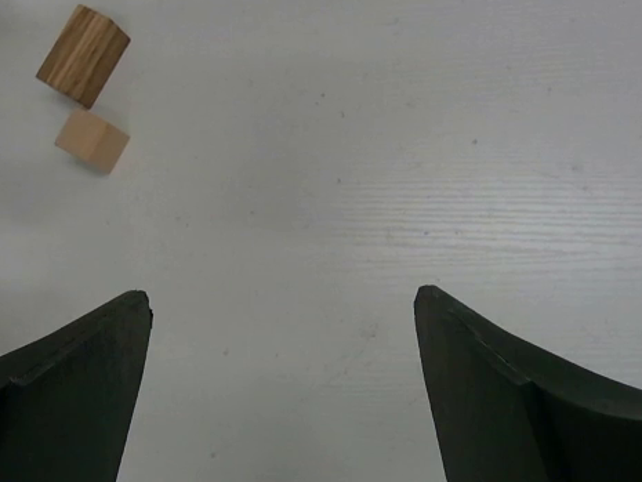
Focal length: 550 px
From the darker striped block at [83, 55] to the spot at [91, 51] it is 0.006 meters.
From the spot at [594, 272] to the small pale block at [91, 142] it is 0.319 meters.
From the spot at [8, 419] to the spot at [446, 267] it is 0.283 meters.
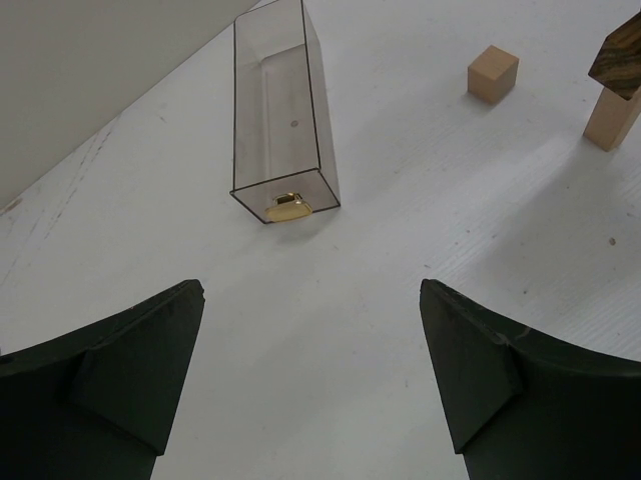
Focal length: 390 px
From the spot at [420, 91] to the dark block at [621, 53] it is 0.183 meters.
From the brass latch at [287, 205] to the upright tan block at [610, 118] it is 0.249 meters.
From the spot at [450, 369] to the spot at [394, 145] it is 0.288 meters.
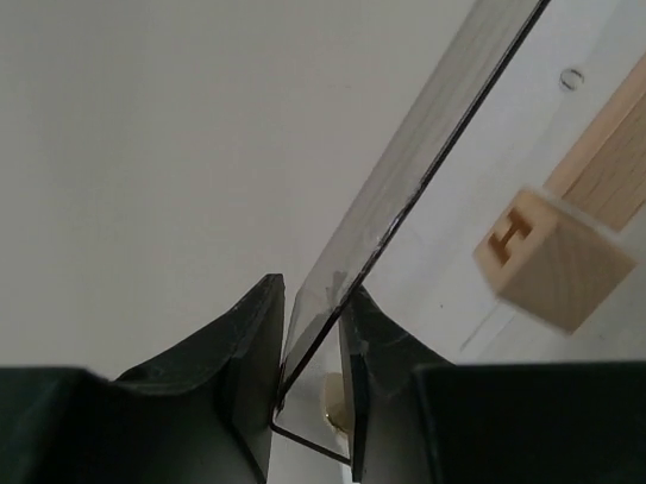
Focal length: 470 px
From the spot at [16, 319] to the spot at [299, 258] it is 0.291 meters.
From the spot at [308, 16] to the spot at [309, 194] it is 0.155 meters.
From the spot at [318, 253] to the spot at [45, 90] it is 0.270 meters.
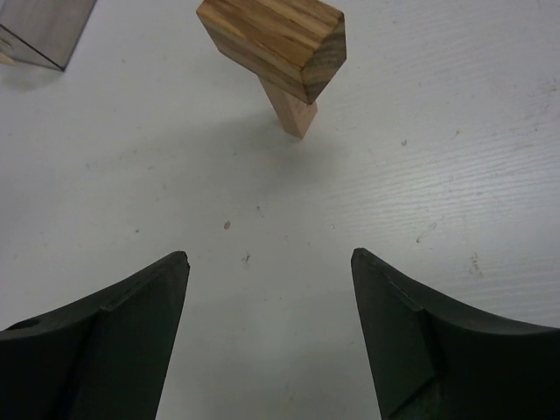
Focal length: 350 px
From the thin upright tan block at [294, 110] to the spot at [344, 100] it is 0.052 meters.
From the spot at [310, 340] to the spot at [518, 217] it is 0.143 meters.
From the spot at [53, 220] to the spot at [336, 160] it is 0.226 meters.
